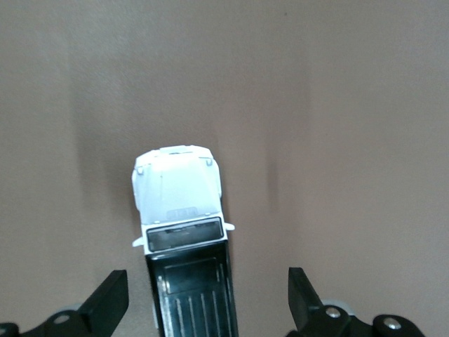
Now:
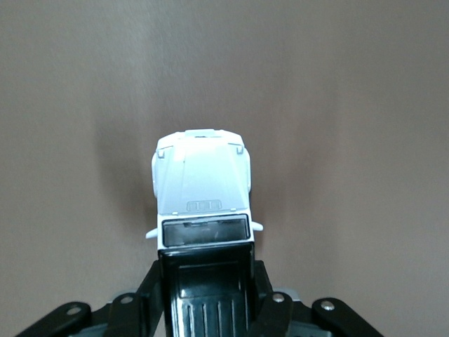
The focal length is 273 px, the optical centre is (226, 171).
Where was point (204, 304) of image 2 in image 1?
moved
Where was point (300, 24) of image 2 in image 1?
[268, 222]
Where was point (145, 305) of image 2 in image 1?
on the gripper
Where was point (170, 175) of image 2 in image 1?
moved
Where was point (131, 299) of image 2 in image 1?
on the gripper
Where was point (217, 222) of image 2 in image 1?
moved
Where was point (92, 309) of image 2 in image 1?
on the gripper
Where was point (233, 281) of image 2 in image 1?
moved
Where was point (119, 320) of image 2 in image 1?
on the gripper
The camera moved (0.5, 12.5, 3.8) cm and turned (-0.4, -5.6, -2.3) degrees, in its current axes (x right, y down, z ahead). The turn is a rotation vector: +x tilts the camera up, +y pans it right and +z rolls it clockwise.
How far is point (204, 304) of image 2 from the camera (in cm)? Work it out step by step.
In image 1: it moved, so can't triangulate
Estimated depth ≈ 12.3 cm
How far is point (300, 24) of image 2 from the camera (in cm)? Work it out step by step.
In image 1: (268, 222)
Lens distortion: small
Without the rotation = (268, 222) rotated by (0.4, 5.6, 2.3) degrees = (294, 223)
Parallax in y = 223 − 24 = 199 px
Pixels from centre = 223 − 171 = 52 px
Depth = (focal length × move down − pixels from centre × move ahead) / parallax = (273 × 12.5 − 52 × 3.8) / 199 = (3412.5 − 197.6) / 199 = 3214.9 / 199 = 16.2 cm
